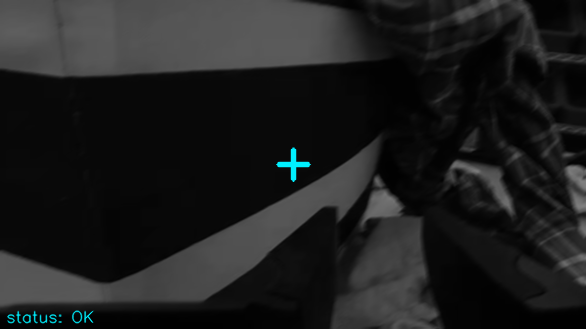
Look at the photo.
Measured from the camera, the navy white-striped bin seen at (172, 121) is 4.3 in away.
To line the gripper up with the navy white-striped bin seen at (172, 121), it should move 2.4 in to the left and 1.1 in up.
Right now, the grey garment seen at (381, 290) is 8.3 in from the gripper tips.
